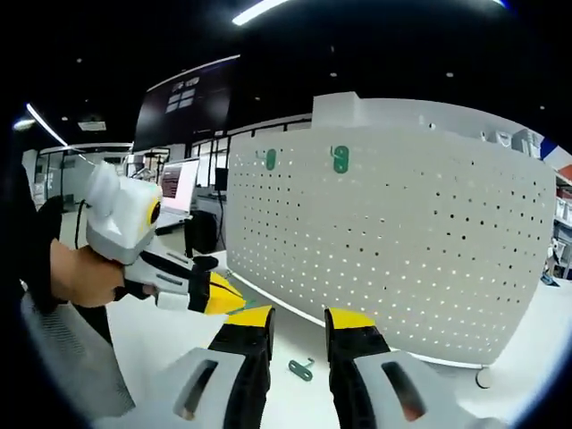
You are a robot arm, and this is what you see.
How far back from the lens is pixel x=309, y=279? Report lengths in inches. Round it. Number only.
=> 14
How far off is pixel x=156, y=312 from whoever took this picture? Report lengths in inches. Round it. Number only.
=> 11
From this vantage point, how far off is pixel x=214, y=197? Report lengths in inches. Round it. Number only.
=> 103
Give the 3D distance separating pixel x=281, y=340 and pixel x=416, y=283. Report lengths in inches. Round it. Number only.
=> 10
Pixel x=281, y=340 — depth? Report lengths in inches. Round it. Number only.
=> 11
Pixel x=351, y=213 is less than 17in from camera, true?
=> Yes.
How far is pixel x=416, y=283 from me, looking through this camera? Report lengths in inches. Round it. Number only.
=> 9
Give me the depth of pixel x=349, y=120. Report lengths in inches. Round it. Number only.
=> 102
